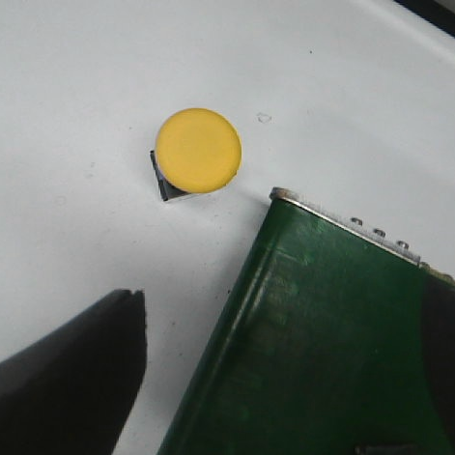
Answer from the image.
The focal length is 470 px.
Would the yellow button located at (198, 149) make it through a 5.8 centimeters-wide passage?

yep

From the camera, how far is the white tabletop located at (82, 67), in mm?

roughly 273 millimeters

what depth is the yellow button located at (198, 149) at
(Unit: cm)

roughly 21.3 centimeters

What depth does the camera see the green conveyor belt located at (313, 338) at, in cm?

roughly 22.6 centimeters

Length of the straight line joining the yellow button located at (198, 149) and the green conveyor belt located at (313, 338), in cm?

roughly 10.4 centimeters

